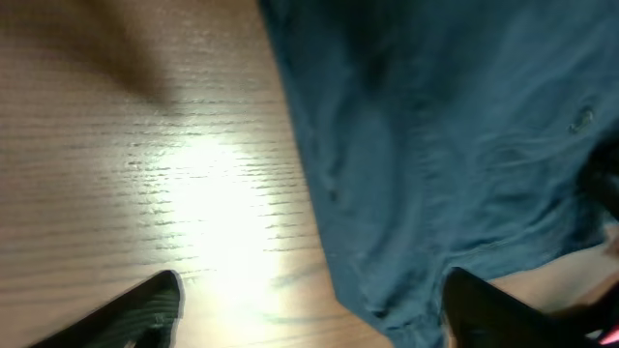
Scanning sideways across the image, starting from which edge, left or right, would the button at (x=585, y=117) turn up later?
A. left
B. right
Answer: A.
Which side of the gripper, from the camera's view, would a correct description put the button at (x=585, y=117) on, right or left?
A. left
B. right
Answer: B.
